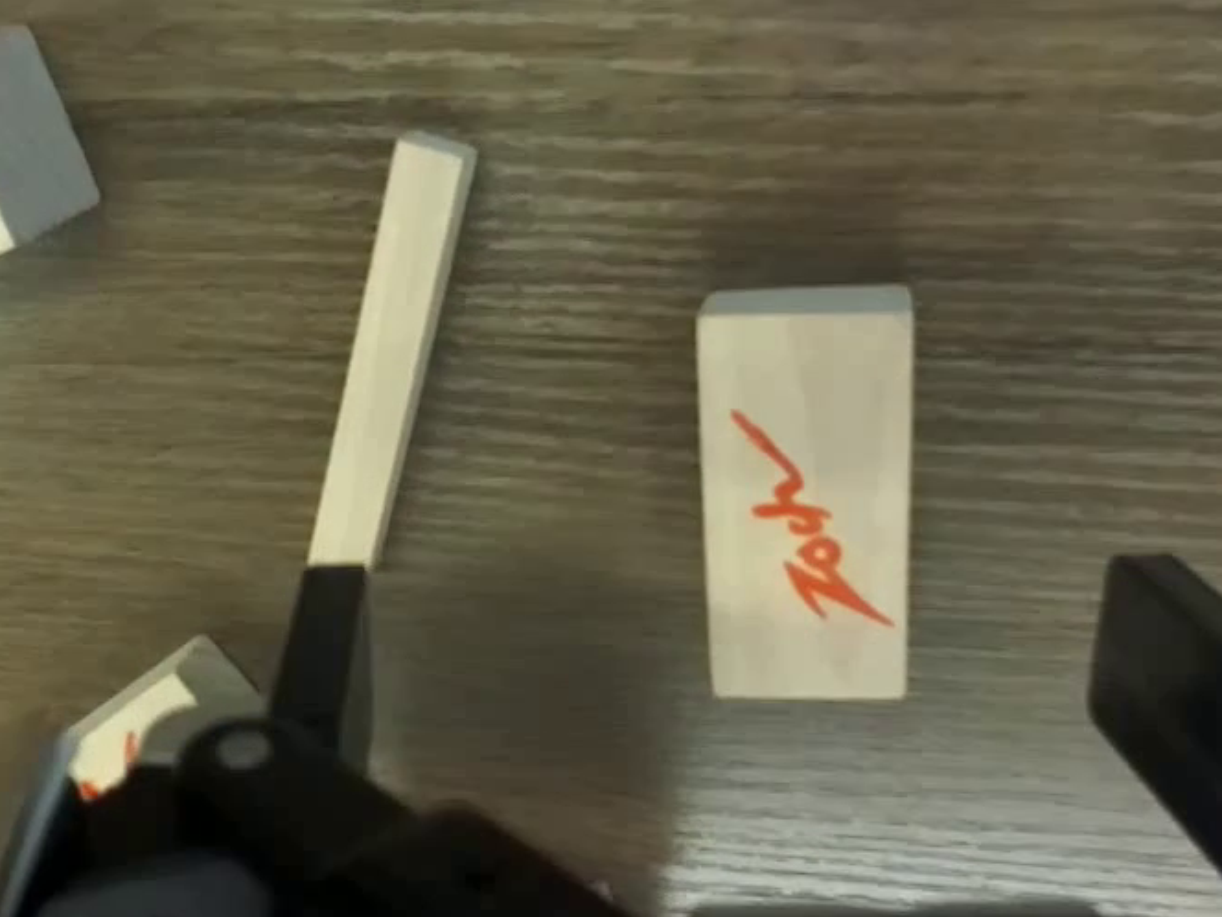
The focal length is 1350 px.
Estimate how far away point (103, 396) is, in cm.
21.9
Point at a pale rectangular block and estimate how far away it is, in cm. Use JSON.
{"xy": [799, 345], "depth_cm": 17.8}
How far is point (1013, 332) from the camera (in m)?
0.189
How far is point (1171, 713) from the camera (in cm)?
14.5
